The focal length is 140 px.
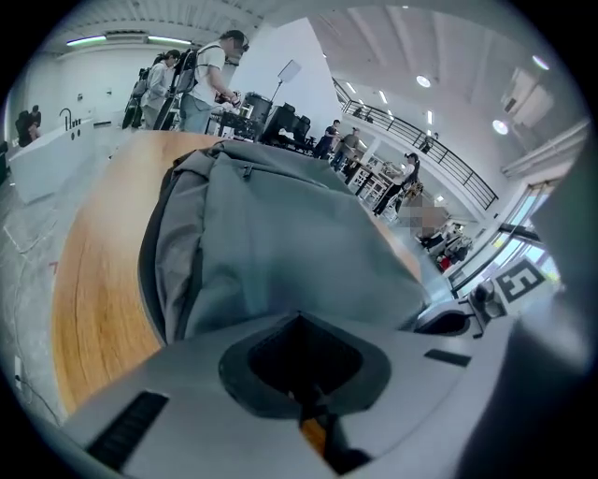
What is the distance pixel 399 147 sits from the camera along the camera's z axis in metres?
4.228

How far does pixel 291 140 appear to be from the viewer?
8.641ft

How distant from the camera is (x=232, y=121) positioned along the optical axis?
43.73 inches
